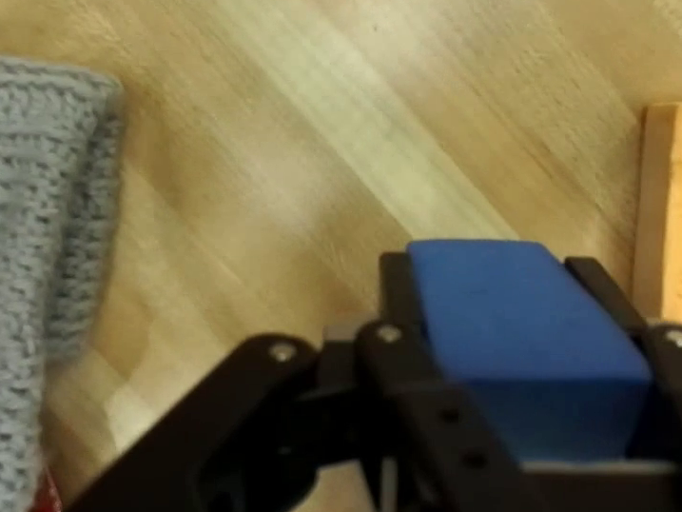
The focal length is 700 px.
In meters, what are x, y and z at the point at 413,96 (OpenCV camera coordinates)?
(0.023, -0.051, 0.221)

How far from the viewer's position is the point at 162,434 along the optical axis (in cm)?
9.8

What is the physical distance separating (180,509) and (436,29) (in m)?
0.173

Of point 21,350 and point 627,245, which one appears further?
point 627,245

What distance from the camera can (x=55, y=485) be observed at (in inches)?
9.79

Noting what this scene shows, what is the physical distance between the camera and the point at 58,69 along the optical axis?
20.2cm

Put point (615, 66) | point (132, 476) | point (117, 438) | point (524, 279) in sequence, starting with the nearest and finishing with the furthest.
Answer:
1. point (132, 476)
2. point (524, 279)
3. point (615, 66)
4. point (117, 438)

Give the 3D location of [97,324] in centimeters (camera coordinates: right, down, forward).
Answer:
(-8.1, 2.3, 23.8)

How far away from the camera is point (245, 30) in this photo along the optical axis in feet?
0.723

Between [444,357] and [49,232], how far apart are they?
0.121 meters

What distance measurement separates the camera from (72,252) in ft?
0.704

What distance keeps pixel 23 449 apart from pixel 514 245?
5.29 inches

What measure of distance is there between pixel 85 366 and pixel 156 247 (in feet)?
0.158

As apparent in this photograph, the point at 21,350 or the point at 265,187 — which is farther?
the point at 265,187

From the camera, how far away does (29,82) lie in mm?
197

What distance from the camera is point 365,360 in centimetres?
11.8

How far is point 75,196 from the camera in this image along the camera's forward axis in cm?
21.2

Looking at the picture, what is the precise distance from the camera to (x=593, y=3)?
214mm

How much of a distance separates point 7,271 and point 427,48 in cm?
13.9

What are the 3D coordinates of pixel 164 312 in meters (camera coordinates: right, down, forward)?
(-0.059, 0.019, 0.237)

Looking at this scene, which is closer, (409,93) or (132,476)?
(132,476)

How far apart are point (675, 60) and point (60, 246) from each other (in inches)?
7.66

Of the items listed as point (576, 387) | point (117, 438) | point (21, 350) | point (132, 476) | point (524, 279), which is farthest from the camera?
point (117, 438)
